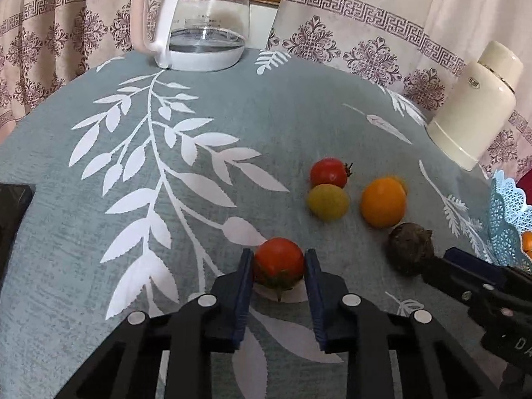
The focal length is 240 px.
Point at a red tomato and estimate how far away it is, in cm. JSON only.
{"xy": [279, 262], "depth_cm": 11.1}
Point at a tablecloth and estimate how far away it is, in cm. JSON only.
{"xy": [88, 246], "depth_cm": 10.4}
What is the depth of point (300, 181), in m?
0.18
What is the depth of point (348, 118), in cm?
28.2
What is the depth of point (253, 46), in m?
0.46
